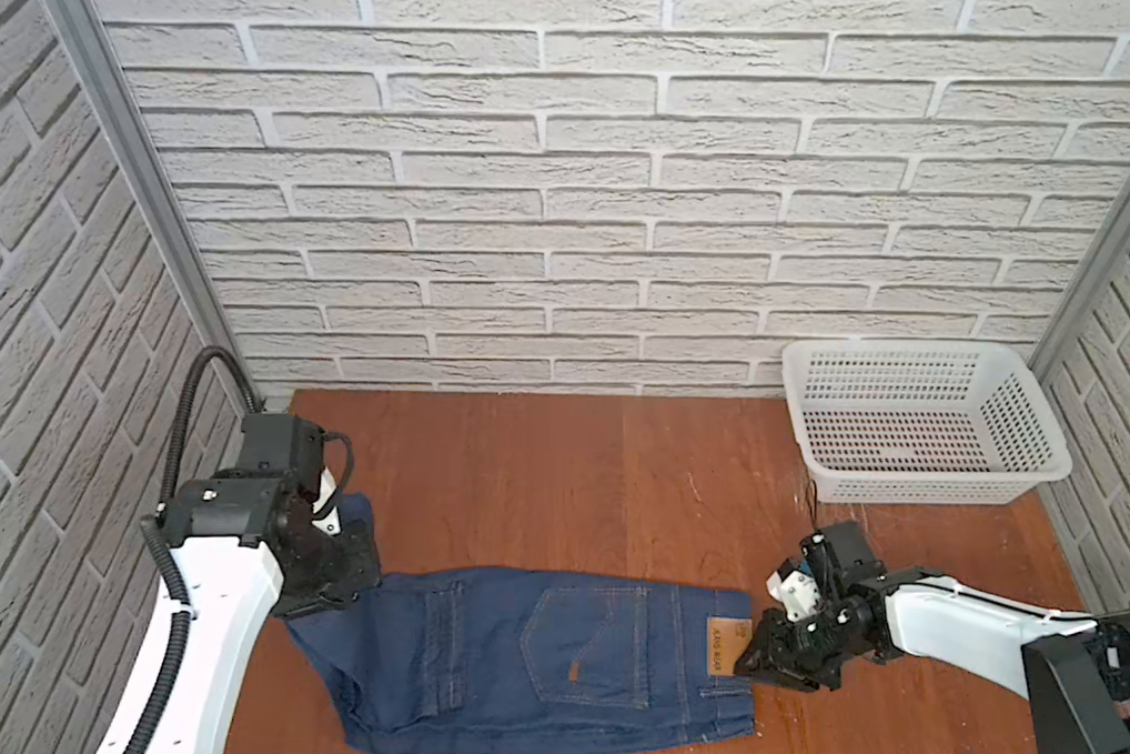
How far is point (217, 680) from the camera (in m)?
0.464
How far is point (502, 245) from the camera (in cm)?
107.7
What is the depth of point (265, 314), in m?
1.159
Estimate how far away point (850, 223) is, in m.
1.051
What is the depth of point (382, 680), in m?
0.938
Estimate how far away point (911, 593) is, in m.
0.689
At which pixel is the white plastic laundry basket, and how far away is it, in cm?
(881, 422), 123.0 cm
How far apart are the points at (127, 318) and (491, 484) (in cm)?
49.1
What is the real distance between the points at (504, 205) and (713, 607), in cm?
57.1
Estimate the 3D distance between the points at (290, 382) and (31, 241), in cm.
47.4
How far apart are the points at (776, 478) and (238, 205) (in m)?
0.806
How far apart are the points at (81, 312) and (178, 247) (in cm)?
20.0
